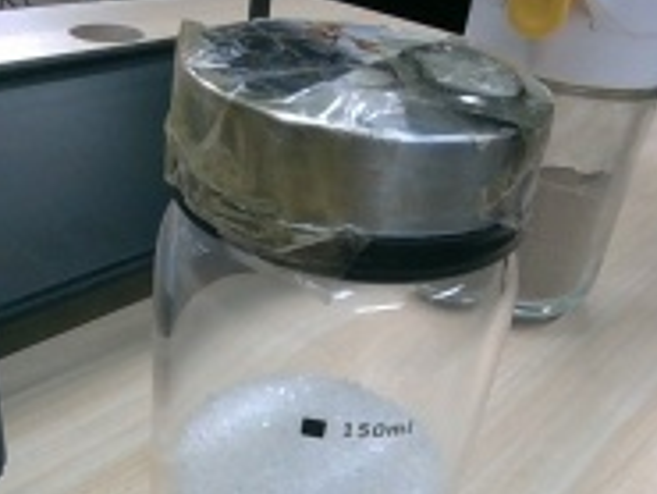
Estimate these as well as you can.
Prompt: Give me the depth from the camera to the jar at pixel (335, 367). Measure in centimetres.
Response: 11.6 cm

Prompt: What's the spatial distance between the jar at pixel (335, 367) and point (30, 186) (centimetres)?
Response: 22.2 cm

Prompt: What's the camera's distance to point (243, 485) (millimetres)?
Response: 129 mm

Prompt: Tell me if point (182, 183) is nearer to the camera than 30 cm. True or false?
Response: true

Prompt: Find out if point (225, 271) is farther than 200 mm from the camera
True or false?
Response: false

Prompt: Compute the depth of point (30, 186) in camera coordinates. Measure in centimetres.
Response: 29.9 cm

